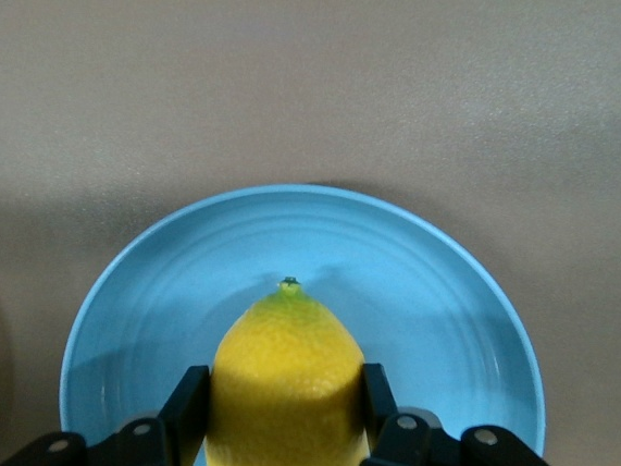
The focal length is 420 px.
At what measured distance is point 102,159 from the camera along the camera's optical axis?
0.183 meters

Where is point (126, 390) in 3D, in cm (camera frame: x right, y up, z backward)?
(-7.8, -6.7, -18.0)

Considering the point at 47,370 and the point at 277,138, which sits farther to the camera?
the point at 47,370

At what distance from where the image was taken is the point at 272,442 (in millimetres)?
127

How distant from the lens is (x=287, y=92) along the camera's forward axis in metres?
0.173

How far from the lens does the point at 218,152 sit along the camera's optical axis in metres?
0.179

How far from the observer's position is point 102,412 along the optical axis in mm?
176

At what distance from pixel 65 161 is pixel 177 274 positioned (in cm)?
7.4

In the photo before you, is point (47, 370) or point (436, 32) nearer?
point (436, 32)

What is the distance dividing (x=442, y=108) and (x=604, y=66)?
2.53 inches

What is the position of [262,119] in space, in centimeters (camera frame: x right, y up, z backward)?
(-2.0, 4.8, -17.6)

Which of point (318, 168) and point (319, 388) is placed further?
point (318, 168)

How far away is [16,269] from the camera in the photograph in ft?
0.636

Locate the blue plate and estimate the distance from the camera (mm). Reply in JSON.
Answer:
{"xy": [451, 314], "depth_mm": 168}

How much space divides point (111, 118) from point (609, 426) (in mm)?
255

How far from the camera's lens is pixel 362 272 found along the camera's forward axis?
0.172 meters

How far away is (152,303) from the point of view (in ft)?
0.569

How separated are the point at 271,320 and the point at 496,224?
0.101m
